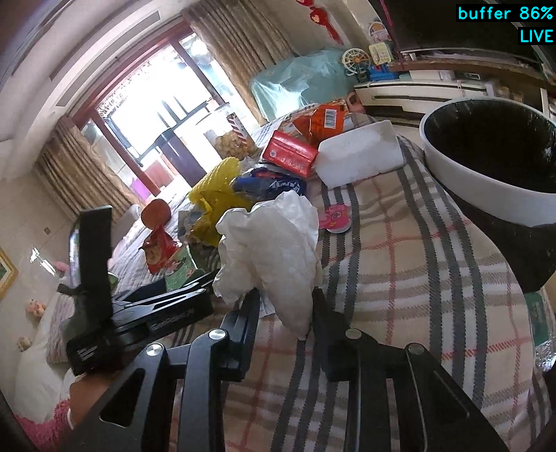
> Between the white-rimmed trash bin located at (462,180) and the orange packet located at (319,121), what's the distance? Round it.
8 inches
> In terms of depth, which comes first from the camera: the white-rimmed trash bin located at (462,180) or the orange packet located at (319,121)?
the white-rimmed trash bin
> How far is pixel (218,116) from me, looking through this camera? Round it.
17 inches
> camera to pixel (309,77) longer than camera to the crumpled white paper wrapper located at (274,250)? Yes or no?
yes
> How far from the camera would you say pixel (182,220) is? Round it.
11 inches
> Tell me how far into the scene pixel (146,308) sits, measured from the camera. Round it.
5 inches
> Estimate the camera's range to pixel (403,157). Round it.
6 inches
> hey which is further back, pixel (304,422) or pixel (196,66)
pixel (196,66)
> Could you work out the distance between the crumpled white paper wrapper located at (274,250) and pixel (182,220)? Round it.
9 inches
